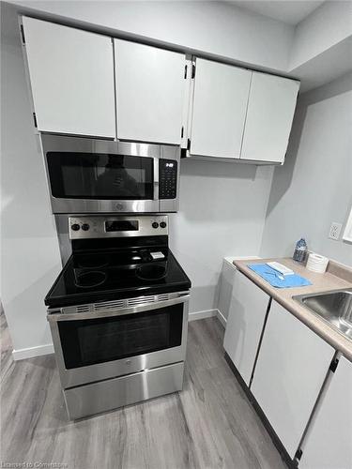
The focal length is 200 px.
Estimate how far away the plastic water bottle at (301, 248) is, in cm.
157.0
